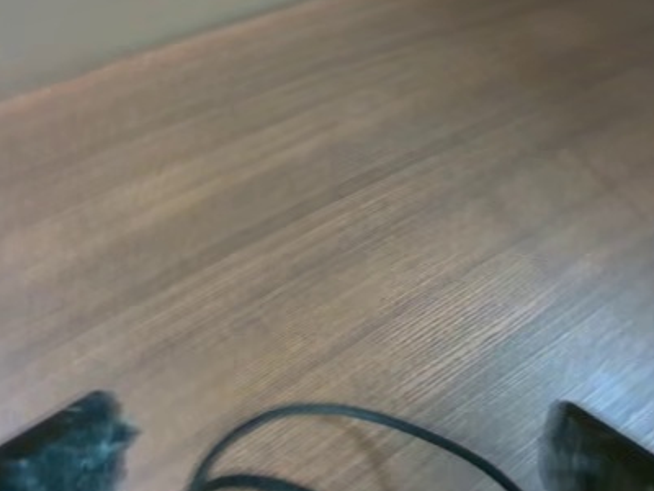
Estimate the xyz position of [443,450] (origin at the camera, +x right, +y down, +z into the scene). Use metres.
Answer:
(0.069, 0.121, 0.313)

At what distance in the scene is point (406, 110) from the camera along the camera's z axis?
46.5 cm

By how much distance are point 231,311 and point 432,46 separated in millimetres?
336

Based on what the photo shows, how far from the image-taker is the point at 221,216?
38.9cm

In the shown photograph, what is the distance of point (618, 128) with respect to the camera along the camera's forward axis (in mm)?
475

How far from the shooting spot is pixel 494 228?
40.3cm

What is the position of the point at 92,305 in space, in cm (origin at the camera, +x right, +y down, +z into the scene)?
(-15.1, 3.8, 34.5)

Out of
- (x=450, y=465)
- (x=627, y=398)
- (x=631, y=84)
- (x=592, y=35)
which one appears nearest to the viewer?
(x=450, y=465)

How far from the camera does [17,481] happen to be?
2.59 inches

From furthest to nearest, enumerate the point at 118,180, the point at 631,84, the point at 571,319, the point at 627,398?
the point at 631,84 > the point at 118,180 > the point at 571,319 > the point at 627,398

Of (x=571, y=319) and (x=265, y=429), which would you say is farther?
(x=571, y=319)

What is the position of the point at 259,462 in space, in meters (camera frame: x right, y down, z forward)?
(-0.038, 0.122, 0.302)

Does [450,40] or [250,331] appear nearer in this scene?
[250,331]

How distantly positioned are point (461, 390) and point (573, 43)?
1.326ft

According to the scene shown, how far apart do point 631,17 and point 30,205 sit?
0.631 m

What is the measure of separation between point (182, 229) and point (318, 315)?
116mm

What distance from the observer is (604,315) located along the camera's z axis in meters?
0.369

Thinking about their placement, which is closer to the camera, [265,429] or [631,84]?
[265,429]

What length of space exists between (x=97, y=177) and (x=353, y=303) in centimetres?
21.5

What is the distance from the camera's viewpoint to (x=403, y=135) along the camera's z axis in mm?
448

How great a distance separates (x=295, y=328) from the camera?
0.347m

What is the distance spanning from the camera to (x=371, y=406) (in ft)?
1.062

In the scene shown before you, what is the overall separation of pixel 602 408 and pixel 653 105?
32.0cm
